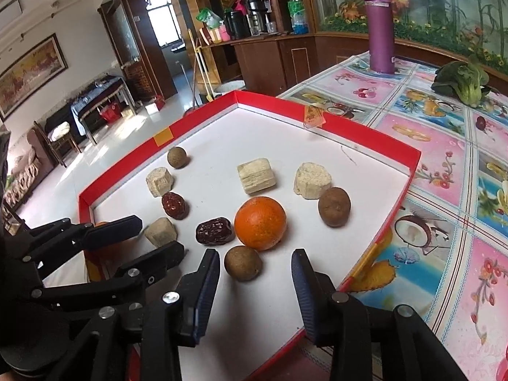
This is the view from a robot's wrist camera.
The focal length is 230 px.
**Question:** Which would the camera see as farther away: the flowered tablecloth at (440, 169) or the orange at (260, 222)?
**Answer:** flowered tablecloth

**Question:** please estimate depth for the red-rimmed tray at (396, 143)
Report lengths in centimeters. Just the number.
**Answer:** 17.0

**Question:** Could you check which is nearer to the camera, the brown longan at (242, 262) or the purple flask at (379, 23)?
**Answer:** brown longan

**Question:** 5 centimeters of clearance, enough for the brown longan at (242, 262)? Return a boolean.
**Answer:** true

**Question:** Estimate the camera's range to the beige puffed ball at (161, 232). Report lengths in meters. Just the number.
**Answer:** 0.159

